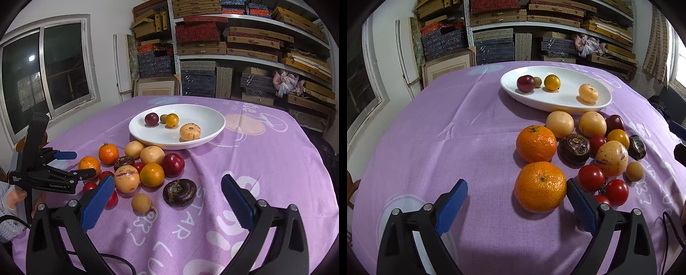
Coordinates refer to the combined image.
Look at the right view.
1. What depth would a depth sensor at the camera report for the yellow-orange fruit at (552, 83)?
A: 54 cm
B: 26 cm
B
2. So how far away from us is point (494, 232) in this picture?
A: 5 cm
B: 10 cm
B
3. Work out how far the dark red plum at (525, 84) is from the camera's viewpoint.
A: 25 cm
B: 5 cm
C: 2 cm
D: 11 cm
A
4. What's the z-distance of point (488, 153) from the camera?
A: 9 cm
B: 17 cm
B
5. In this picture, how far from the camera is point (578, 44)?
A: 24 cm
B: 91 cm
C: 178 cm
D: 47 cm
B
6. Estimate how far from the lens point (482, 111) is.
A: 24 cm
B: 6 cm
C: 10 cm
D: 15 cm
A
